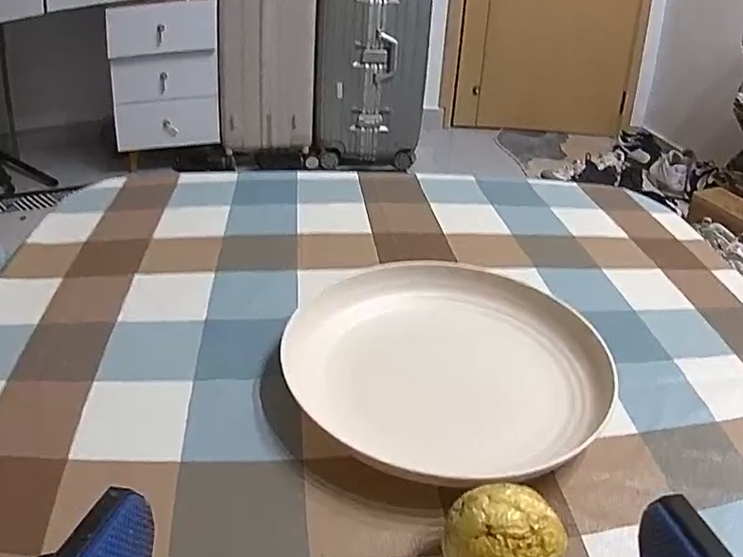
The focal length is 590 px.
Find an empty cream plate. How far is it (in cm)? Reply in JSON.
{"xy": [448, 376], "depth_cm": 35.4}
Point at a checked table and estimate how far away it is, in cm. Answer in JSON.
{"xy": [126, 319], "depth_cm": 38.1}
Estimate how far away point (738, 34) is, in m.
1.851
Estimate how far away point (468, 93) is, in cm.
238.2
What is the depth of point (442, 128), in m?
2.445
